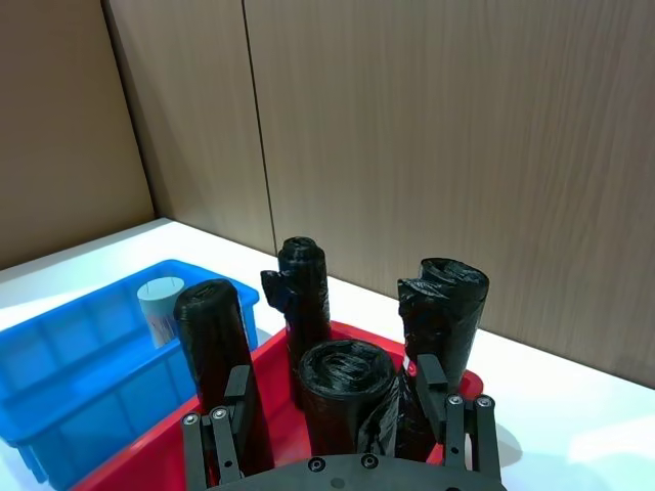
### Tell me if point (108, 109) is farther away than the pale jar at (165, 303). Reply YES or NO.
YES

